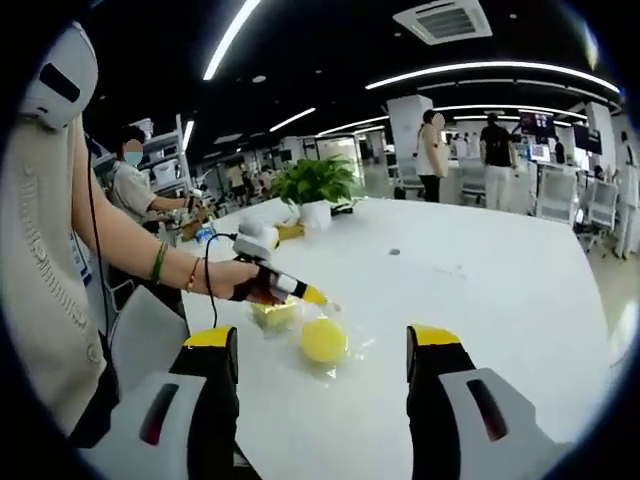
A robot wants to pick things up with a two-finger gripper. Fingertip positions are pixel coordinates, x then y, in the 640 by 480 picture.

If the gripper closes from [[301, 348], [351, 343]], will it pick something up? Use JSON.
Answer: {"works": true}

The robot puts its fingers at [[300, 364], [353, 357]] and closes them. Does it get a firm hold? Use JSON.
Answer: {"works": false, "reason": "slips"}

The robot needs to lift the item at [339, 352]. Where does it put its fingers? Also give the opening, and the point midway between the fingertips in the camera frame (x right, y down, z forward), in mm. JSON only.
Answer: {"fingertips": [[300, 350], [348, 337]], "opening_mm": 90, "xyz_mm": [6, 194, 343]}

